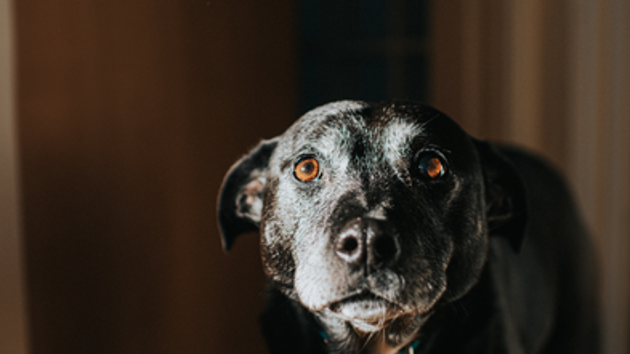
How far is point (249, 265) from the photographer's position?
64.5 inches

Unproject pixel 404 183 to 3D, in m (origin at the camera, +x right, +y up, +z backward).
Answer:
(0.08, -0.01, -0.71)

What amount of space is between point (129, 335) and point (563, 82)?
106 centimetres

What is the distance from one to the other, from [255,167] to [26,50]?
0.67 metres

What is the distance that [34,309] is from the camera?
1.37 m

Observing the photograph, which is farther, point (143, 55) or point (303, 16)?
point (303, 16)

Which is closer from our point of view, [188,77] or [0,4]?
[0,4]

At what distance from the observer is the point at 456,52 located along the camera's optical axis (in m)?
1.69

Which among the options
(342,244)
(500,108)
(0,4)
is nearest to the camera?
(342,244)

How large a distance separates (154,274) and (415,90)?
0.80 metres

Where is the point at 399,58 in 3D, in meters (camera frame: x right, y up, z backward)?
(0.21, 0.29, -1.93)

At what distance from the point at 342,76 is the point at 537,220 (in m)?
0.92

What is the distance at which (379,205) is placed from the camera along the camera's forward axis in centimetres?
68

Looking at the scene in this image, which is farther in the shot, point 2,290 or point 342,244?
point 2,290

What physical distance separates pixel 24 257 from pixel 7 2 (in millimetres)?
475

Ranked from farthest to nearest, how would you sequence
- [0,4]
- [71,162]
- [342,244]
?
[71,162]
[0,4]
[342,244]

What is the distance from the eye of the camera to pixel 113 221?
1.47 metres

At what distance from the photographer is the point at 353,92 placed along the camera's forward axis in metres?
1.95

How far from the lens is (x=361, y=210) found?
670 mm

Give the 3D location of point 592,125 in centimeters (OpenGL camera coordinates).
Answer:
(62, 11, -175)

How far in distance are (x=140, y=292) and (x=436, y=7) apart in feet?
2.85

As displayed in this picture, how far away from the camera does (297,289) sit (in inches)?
27.7

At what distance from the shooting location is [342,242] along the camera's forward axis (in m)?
0.66
